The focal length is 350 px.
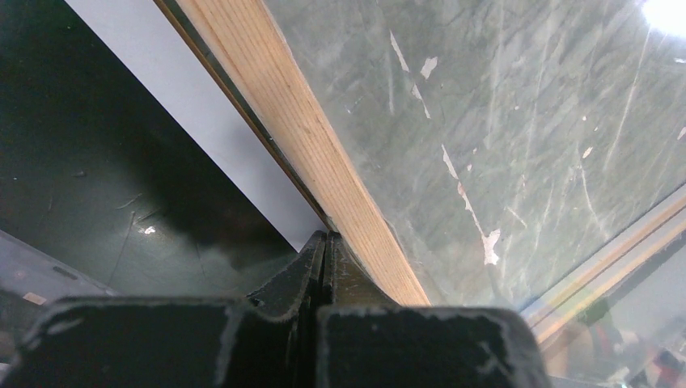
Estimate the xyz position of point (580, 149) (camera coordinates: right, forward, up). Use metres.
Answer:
(0.145, 0.210, 0.029)

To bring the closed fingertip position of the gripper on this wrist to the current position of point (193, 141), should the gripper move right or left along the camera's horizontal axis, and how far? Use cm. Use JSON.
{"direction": "left", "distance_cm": 3.9}

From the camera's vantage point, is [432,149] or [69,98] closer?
[69,98]

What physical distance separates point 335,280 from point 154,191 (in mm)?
66

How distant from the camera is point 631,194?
26.9 cm

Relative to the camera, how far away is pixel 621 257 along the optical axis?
307 mm

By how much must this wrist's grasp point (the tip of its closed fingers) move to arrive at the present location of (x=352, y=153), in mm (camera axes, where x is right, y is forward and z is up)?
(10, -7, 35)

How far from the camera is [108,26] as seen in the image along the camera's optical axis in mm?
85

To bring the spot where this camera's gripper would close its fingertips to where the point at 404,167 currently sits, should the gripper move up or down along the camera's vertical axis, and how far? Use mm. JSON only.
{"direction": "up", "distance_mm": 30}

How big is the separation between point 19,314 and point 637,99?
0.32m

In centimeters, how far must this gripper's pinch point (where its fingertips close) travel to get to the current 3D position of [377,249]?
2.5

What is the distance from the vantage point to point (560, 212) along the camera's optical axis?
0.24 m

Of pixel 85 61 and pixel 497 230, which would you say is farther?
pixel 497 230

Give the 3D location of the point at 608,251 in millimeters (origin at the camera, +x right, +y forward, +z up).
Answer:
(230, 298, -48)

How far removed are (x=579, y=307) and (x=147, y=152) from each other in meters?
0.37

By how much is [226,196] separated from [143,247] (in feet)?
0.11

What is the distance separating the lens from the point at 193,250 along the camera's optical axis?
0.13 metres

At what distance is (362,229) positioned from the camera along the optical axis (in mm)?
149

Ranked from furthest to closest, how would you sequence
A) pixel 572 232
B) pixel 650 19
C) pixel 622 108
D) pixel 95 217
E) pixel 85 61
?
pixel 572 232, pixel 622 108, pixel 650 19, pixel 95 217, pixel 85 61

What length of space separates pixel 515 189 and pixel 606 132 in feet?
0.24

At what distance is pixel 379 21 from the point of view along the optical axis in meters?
0.12

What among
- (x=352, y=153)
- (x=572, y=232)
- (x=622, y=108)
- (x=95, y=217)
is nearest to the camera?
(x=95, y=217)

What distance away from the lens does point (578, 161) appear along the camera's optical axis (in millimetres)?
215

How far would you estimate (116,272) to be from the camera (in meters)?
0.12

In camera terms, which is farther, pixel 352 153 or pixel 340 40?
pixel 352 153

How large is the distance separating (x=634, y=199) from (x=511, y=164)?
0.17 meters

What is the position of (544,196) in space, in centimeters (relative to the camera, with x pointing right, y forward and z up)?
(12.8, 21.8, 0.0)
